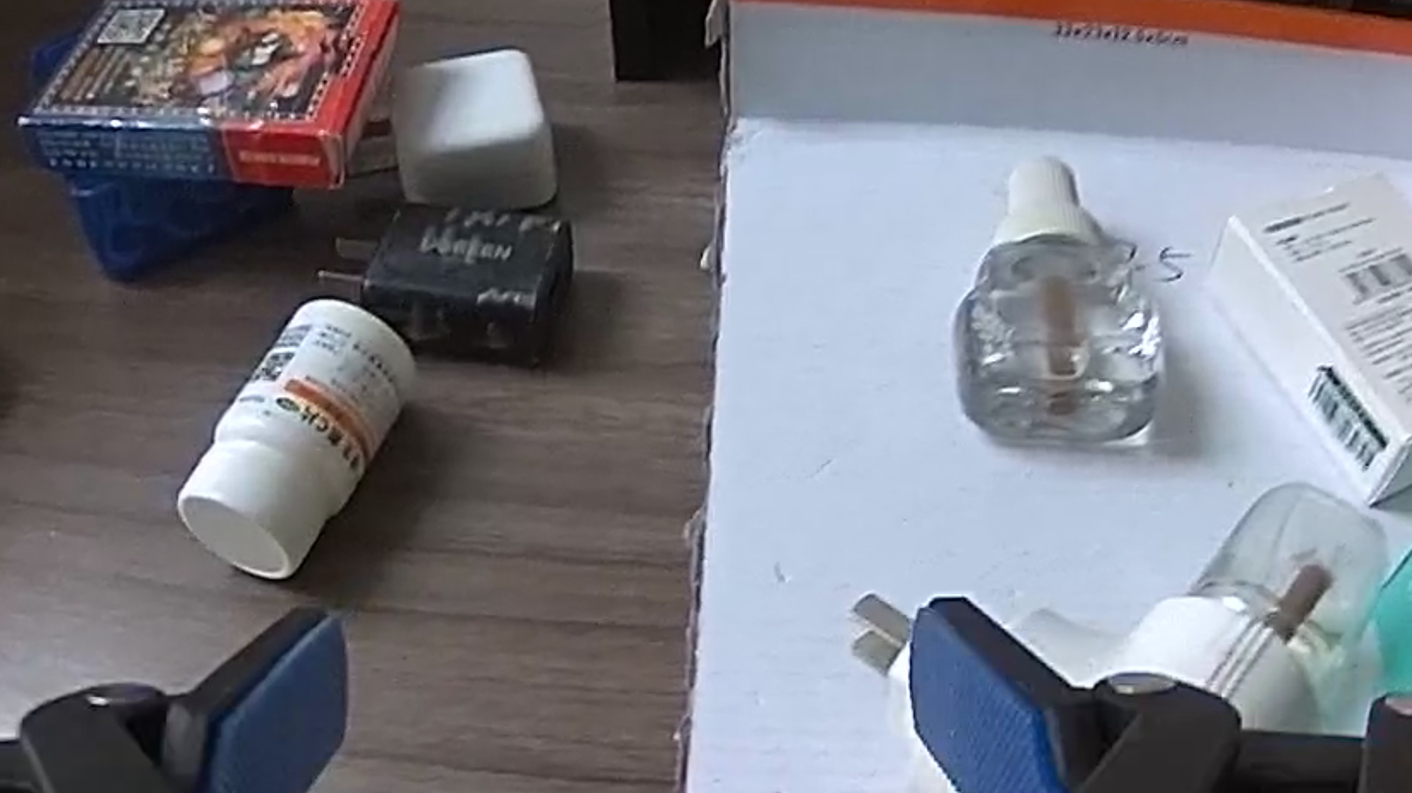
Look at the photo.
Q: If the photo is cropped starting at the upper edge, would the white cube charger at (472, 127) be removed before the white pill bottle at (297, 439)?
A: Yes.
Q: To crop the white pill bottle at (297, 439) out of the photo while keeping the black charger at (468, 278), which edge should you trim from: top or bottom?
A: Bottom.
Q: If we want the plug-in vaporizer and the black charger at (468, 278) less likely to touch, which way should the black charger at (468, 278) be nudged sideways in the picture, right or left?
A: Left.
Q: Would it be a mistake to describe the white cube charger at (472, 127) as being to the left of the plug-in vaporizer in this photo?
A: No.
